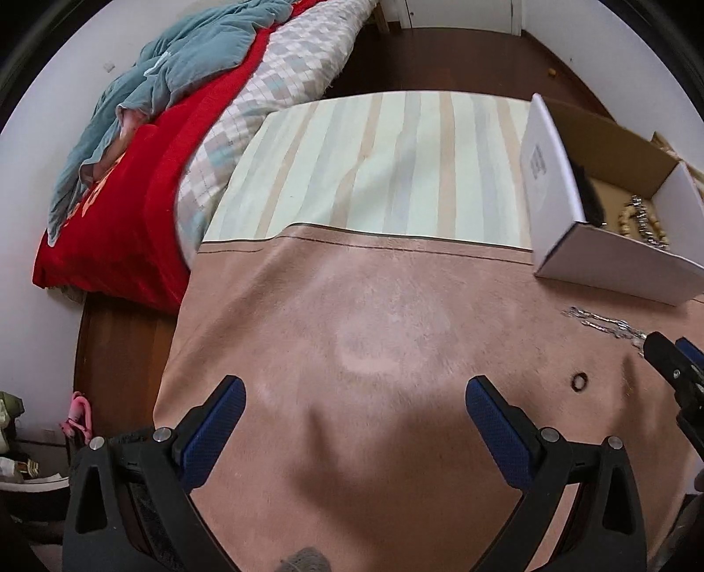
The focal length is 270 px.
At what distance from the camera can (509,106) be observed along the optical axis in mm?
204

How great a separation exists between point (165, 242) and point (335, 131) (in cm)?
22.5

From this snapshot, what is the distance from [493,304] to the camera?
0.16m

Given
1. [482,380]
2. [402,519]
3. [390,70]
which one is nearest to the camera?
[482,380]

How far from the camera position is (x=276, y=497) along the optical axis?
0.494 feet

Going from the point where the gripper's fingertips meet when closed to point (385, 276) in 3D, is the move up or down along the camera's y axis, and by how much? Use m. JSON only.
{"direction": "up", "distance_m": 0.050}

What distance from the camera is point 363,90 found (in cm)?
95.8

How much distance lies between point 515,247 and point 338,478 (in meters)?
0.20

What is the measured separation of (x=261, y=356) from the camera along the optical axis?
0.610 ft

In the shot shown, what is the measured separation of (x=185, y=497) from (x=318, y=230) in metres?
0.18

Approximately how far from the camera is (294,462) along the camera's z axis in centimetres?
15.7

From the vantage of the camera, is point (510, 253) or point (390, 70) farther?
point (390, 70)

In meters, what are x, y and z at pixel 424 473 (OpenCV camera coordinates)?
(0.043, 0.108, 0.137)

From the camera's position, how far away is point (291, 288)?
0.19 metres

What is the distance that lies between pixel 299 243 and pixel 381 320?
0.08 meters

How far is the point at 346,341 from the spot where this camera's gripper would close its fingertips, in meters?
0.04

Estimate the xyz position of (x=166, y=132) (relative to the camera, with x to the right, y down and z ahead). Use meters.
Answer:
(-0.279, -0.247, 0.270)

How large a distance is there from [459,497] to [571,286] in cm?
16.1

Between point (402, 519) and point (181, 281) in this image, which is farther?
point (181, 281)

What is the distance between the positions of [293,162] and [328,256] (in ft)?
0.41

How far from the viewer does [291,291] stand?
0.19 meters

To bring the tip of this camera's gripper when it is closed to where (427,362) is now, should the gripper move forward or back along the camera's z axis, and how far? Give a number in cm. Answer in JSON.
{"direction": "forward", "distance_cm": 2.9}

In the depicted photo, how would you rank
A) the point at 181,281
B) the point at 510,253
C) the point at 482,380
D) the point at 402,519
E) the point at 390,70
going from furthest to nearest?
the point at 390,70
the point at 181,281
the point at 510,253
the point at 402,519
the point at 482,380

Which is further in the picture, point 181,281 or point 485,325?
point 181,281

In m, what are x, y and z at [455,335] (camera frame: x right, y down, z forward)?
(0.063, 0.023, 0.159)

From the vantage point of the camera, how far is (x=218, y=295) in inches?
8.24

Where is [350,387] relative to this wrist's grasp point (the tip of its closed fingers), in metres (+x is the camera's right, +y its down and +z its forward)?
(-0.002, 0.022, 0.035)
